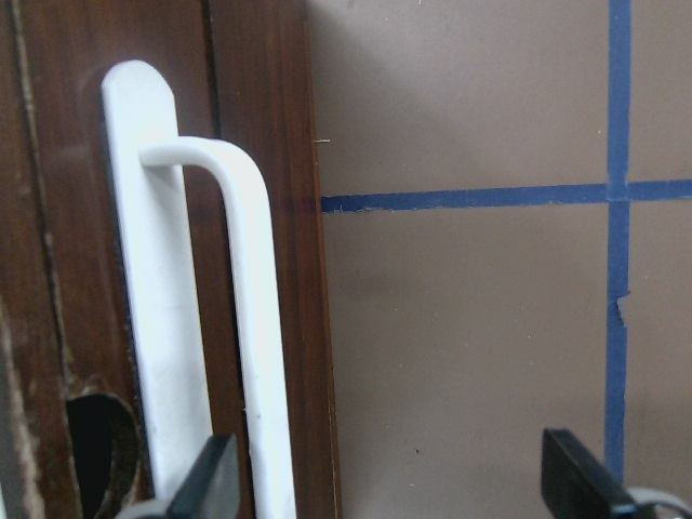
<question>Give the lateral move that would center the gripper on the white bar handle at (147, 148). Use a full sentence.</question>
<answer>Laterally, the white bar handle at (147, 148) lies away from the gripper tips by 6.6 cm left.</answer>
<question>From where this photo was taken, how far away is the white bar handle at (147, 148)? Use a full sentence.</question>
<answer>The distance from the camera to the white bar handle at (147, 148) is 13.5 cm.</answer>
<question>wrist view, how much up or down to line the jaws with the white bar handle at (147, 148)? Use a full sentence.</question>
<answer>The TCP, moving up or down in the tool frame to center on the white bar handle at (147, 148), needs to go 9.1 cm up.</answer>
